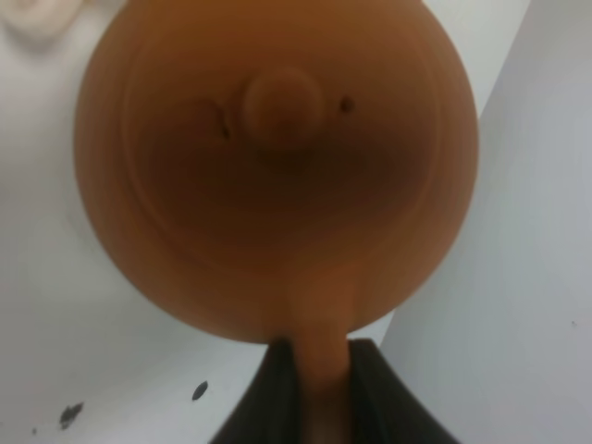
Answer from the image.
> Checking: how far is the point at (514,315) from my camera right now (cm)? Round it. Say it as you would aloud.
forty-one centimetres
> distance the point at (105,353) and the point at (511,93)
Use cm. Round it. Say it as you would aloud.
thirty-five centimetres
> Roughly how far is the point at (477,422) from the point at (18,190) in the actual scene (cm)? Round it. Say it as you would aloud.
thirty-seven centimetres
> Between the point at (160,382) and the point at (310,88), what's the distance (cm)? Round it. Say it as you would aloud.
fifteen centimetres
